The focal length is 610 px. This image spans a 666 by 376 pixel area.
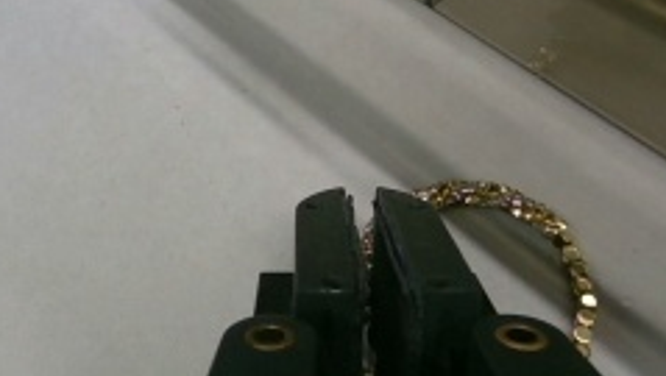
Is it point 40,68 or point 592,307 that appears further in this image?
point 40,68

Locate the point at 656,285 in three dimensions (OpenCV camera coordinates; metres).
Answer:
(0.057, 0.017, 0.108)

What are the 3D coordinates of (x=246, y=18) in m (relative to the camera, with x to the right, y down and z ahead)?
(-0.021, -0.041, 0.145)

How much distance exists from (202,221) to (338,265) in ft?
0.163

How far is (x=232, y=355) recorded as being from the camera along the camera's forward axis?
66mm

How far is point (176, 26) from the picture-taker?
0.146 meters

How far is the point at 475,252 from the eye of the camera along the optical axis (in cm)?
11.0

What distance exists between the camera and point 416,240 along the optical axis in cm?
8.3

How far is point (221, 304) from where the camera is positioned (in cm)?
11.3

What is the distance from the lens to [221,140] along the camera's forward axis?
5.12 inches

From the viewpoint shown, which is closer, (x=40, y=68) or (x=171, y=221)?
(x=171, y=221)

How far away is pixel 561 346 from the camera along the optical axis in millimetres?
68

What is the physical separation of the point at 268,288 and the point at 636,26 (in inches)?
2.29

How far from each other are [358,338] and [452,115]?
6.5cm

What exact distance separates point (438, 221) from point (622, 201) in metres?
0.048

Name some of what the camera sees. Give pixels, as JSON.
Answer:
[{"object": "gold chain bracelet", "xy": [555, 229]}]

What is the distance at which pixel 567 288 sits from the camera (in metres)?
0.109
